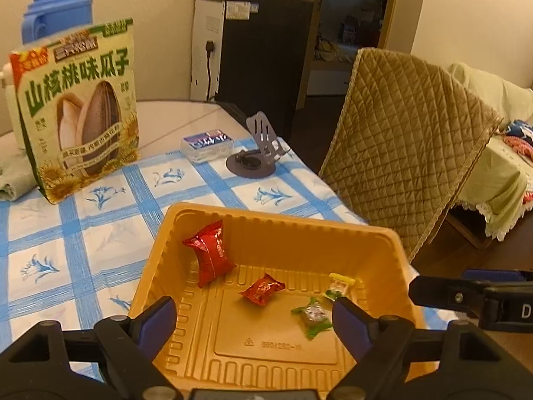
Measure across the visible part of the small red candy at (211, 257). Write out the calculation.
True size: about 5.6 cm
Edge pixels: (201, 229), (218, 276)
Size in pixels = sqrt((218 - 201)^2 + (276 - 229)^2) = 50 px
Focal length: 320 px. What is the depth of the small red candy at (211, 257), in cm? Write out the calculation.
Depth = focal length * true size / size in pixels = 320 * 5.6 / 50 = 35.8 cm
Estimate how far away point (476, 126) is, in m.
0.60
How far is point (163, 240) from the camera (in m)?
0.32
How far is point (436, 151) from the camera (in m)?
0.70
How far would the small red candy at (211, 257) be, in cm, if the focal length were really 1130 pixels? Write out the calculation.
Depth = focal length * true size / size in pixels = 1130 * 5.6 / 50 = 126.6 cm
